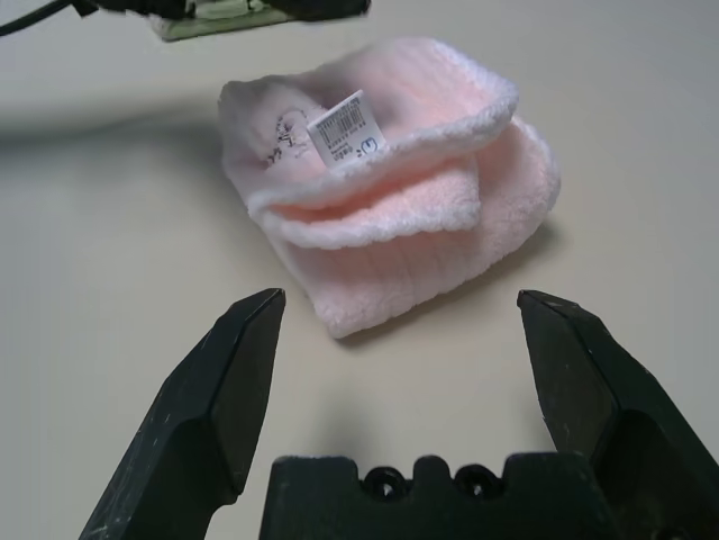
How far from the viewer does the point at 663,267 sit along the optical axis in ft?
0.73

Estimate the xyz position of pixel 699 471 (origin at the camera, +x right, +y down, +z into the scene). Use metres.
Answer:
(0.050, 0.030, 0.064)

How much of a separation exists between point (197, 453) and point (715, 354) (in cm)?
21.6

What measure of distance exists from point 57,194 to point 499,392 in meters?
0.24

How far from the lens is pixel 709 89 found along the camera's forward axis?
36.3 cm

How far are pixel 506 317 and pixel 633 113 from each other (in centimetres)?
24.2

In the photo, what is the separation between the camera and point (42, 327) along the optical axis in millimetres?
182

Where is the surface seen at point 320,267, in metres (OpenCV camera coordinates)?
(-0.013, -0.001, 0.183)

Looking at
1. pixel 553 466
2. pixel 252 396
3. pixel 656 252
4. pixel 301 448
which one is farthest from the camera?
pixel 656 252

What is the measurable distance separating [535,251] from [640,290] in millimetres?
52

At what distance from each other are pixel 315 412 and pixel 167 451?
100 millimetres

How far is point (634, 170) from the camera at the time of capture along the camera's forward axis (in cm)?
28.1

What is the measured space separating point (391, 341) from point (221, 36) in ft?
1.10

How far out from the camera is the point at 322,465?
0.203 ft

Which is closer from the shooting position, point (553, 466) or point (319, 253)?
point (553, 466)

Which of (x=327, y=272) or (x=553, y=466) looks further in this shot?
(x=327, y=272)

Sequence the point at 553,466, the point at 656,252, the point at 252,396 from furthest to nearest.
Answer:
the point at 656,252 > the point at 252,396 > the point at 553,466

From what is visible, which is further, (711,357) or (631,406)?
(711,357)

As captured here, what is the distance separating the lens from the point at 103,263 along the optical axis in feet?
0.68

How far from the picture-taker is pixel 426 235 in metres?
0.18

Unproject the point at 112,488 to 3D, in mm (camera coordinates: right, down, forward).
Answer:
(-35, 32, 64)

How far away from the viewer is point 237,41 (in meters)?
0.38

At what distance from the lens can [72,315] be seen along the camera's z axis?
0.614 feet
